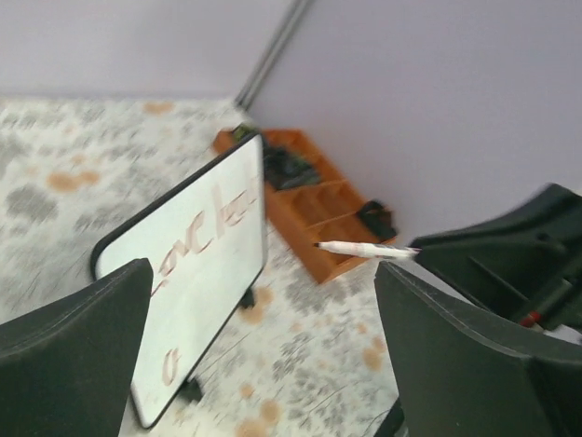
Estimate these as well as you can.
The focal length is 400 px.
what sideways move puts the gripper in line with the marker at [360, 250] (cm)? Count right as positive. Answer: 6.3
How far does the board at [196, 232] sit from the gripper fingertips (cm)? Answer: 26.1
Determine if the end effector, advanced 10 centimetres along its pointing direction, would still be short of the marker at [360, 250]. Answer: No
